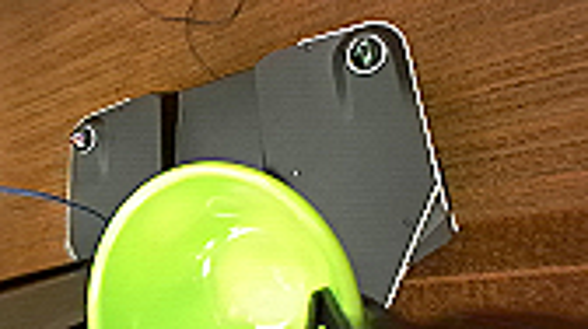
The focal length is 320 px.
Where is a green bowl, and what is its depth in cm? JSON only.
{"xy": [218, 253], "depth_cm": 16.3}
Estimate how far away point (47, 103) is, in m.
0.951
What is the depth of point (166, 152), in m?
0.564
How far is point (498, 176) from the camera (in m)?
0.511
